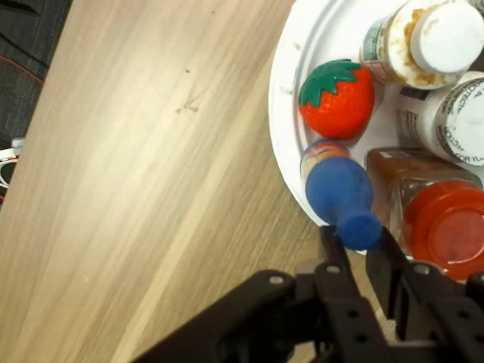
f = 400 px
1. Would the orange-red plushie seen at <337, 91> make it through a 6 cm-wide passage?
Yes
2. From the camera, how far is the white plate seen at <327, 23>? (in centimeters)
23.9 cm
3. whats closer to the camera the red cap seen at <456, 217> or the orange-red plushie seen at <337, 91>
The red cap
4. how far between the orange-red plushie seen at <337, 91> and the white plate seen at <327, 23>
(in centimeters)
5.2 cm
